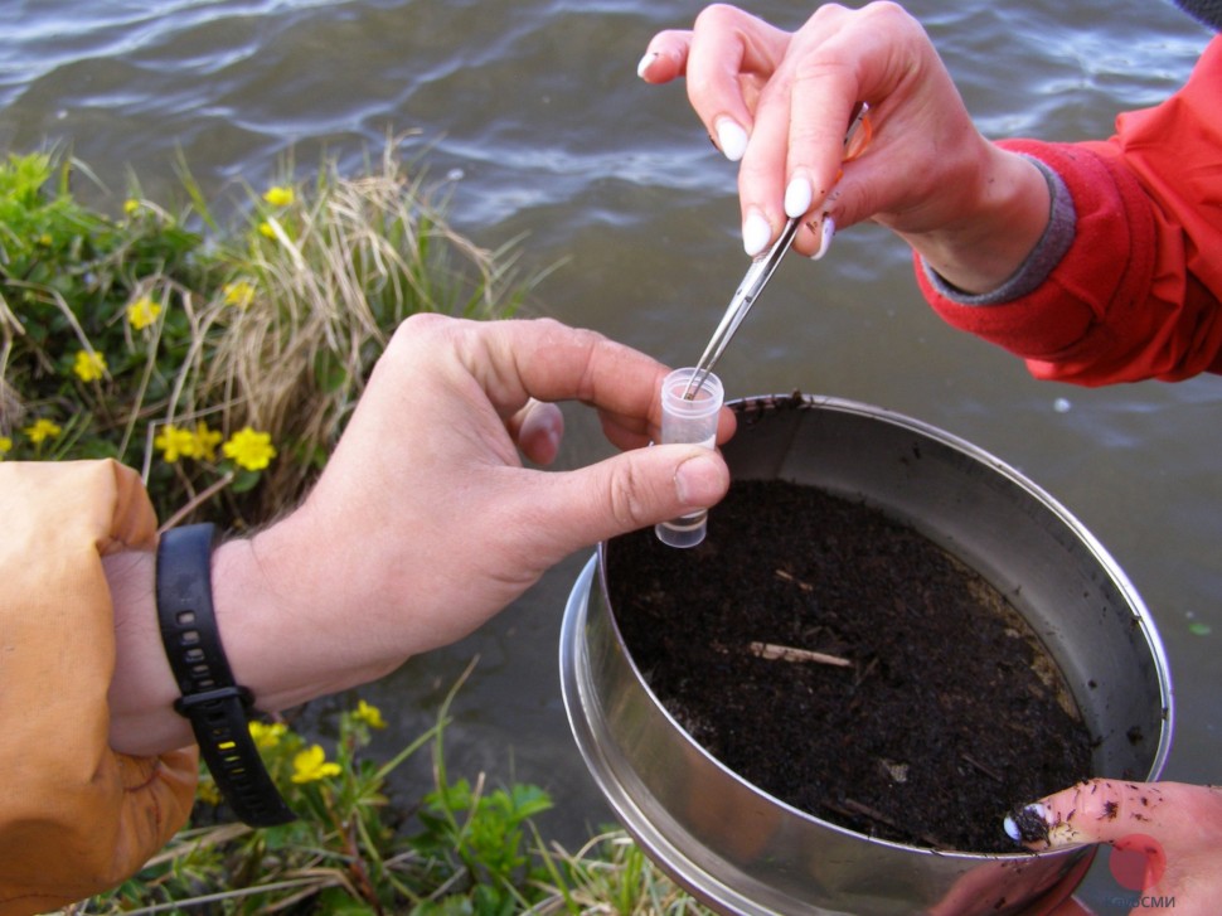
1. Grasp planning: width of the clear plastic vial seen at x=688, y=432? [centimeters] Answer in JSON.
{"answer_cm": 1.4}
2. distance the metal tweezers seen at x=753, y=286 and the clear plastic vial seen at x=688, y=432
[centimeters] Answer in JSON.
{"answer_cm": 4.2}
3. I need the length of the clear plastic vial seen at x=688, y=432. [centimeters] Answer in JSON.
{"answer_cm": 4.6}
